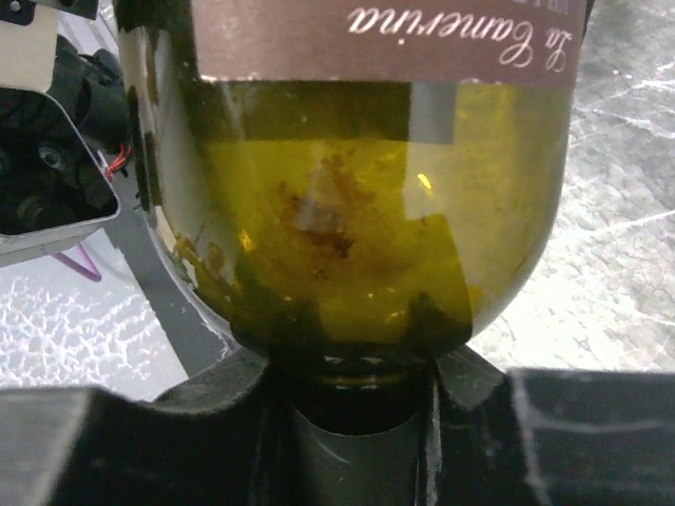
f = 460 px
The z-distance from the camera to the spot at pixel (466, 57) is 6.4 cm.
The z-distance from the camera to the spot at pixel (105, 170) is 53.9 cm.
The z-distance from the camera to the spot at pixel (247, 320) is 8.2 cm.
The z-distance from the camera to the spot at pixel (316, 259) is 7.3 cm.
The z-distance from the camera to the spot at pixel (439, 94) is 6.5 cm.
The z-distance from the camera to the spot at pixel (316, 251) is 7.2 cm.
